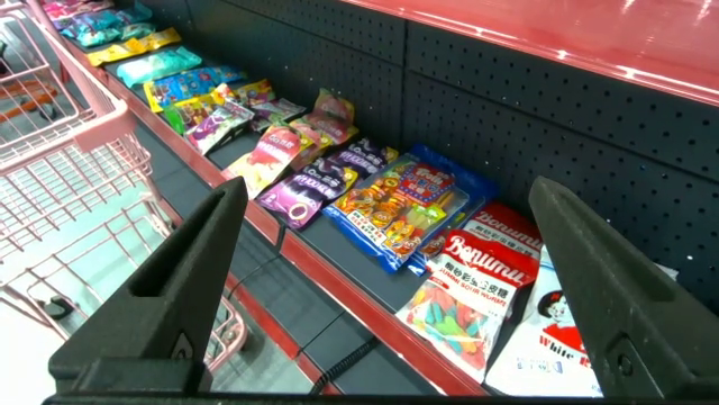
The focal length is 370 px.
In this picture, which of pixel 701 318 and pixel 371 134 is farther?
pixel 371 134

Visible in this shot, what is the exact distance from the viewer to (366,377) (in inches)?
33.13

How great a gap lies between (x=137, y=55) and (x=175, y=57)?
19.0 cm

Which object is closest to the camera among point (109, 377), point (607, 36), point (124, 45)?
point (109, 377)

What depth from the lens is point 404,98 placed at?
68.4 centimetres

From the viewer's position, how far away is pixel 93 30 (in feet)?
4.103

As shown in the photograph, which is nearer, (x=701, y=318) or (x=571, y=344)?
(x=701, y=318)

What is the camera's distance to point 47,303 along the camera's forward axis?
0.982m

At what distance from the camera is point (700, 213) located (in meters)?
0.450

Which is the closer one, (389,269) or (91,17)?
(389,269)

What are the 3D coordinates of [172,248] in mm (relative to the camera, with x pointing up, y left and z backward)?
(-10, 45, -89)

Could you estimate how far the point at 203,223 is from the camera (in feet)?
0.328

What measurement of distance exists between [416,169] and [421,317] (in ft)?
0.885

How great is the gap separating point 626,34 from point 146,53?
135.0 cm

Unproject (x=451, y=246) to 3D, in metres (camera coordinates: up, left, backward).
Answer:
(-0.060, -0.130, -0.524)

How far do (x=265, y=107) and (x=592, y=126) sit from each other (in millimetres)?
684

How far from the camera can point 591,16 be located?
0.159 metres

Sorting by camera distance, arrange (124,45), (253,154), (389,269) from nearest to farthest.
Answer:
(389,269) → (253,154) → (124,45)

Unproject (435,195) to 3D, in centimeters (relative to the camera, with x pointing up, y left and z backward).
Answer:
(1.5, -12.5, -60.8)

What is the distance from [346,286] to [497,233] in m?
0.239

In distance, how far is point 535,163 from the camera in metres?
0.566

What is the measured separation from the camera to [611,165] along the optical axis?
1.608 feet
